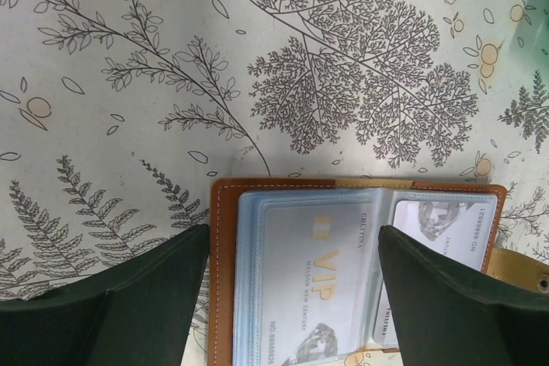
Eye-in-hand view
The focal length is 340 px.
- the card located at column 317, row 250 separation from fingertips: 1.5cm
